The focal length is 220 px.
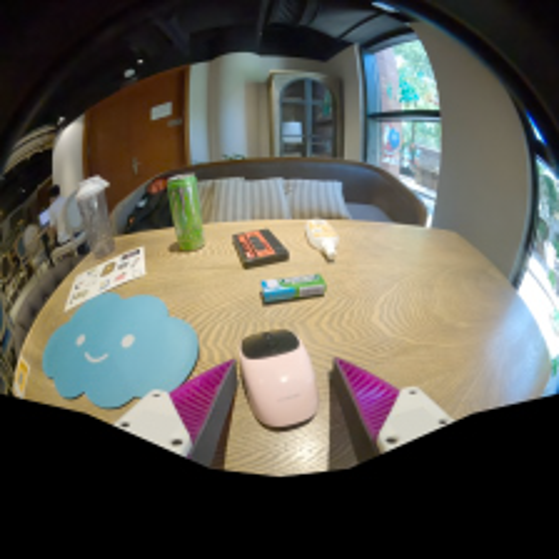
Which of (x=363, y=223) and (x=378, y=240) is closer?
(x=378, y=240)

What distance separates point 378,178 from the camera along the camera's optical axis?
1.236 m

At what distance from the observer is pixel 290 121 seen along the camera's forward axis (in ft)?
6.477

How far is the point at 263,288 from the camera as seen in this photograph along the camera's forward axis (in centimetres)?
27.9

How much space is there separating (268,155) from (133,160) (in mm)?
1961

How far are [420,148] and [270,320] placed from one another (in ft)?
5.952

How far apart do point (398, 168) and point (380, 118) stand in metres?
0.568

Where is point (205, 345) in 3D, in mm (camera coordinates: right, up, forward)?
(-83, -75, 227)

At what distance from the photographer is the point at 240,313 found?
0.270 meters

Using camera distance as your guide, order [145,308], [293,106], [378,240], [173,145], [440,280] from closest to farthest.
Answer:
[145,308] < [440,280] < [378,240] < [293,106] < [173,145]

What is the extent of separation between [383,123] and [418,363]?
7.536 feet

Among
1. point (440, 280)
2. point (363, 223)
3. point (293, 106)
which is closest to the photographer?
point (440, 280)

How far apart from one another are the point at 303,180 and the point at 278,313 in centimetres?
120.4

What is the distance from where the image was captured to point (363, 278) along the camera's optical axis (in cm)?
32.5

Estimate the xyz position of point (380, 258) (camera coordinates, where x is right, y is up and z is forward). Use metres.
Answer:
(0.188, 0.039, 0.378)

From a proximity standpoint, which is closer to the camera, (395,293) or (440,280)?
(395,293)

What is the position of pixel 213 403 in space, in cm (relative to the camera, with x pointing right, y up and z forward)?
(-3.5, -6.5, 9.7)

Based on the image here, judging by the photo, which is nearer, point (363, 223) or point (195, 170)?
point (363, 223)

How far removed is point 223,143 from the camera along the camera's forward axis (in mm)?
2283

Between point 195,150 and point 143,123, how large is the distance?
105.0cm

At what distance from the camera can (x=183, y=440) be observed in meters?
0.061

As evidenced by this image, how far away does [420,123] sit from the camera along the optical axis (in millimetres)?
1080

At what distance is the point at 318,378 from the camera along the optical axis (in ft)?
0.633
